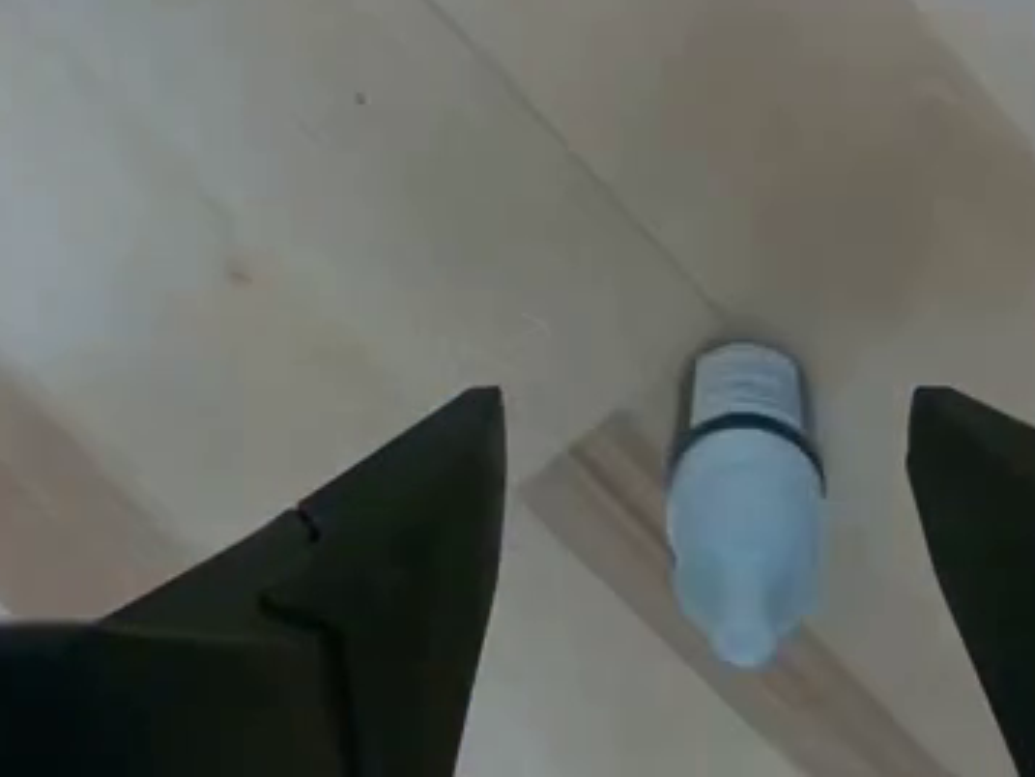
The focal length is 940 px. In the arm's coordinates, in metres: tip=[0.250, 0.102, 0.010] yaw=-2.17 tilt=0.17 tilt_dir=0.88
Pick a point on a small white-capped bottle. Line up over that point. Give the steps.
Small white-capped bottle: at (746, 456)
Going straight down, the gripper lands at: (710, 403)
Offset right in the image ≈ 0.005 m
Offset up in the image ≈ -0.004 m
Image right, in the arm's axes = (cos(yaw), sin(yaw)) = (cos(-2.17), sin(-2.17)) = (-0.564, -0.826)
Image up, in the arm's axes = (-sin(yaw), cos(yaw)) = (0.826, -0.564)
Move = offset right × image right + offset up × image up = 0.005 × (-0.564, -0.826) + (-0.004) × (0.826, -0.564) = (-0.006, -0.002) m
Target = tip + move = (0.250, 0.102) + (-0.006, -0.002) = (0.244, 0.100) m
Distance to move = √((-0.006)² + (-0.002)²) = 0.006 m
Lined up already (within 0.02 m)? 0.006 < 0.02, so yes
